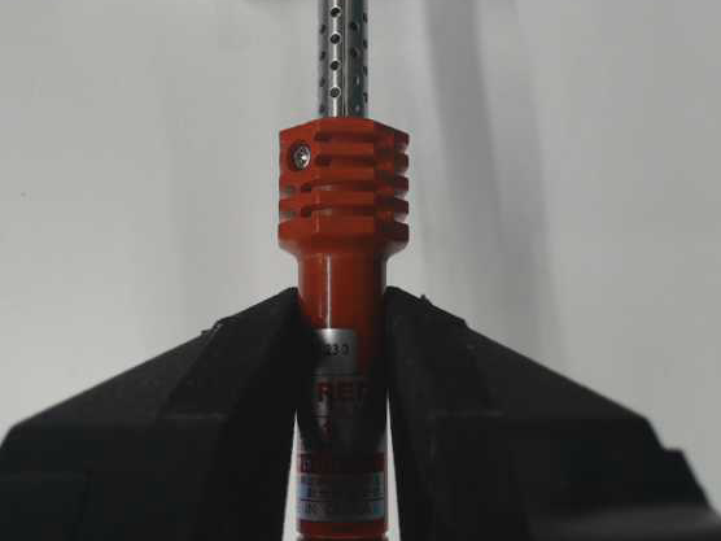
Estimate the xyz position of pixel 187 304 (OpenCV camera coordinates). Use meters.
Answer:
(-0.044, 0.009, 0.213)

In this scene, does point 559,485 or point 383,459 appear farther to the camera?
point 383,459

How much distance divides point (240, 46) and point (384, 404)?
0.342ft

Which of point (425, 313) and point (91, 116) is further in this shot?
point (91, 116)

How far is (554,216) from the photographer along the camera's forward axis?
0.219m

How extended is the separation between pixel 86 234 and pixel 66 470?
0.474ft

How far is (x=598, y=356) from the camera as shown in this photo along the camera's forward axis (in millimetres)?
223

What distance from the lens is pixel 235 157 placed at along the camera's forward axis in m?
0.211

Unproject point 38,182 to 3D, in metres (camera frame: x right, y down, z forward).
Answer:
(-0.079, -0.022, 0.207)

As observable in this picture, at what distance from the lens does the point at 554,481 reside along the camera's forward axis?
7.3 centimetres

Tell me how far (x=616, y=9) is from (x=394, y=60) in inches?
2.29

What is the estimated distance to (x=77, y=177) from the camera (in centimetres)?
20.8

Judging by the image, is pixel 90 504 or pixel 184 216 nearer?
pixel 90 504

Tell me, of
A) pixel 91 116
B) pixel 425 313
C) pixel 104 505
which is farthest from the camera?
pixel 91 116

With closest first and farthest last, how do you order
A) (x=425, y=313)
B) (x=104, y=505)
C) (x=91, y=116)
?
(x=104, y=505) → (x=425, y=313) → (x=91, y=116)

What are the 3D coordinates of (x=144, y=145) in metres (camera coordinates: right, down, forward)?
(-0.053, -0.031, 0.209)

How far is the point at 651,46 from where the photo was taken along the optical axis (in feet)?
0.715

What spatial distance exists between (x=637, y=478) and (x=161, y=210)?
0.159m

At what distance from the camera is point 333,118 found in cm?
15.1

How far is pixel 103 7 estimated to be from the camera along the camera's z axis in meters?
0.205

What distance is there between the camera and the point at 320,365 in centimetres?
14.8

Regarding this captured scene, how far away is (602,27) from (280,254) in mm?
100

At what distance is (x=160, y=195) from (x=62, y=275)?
32 mm
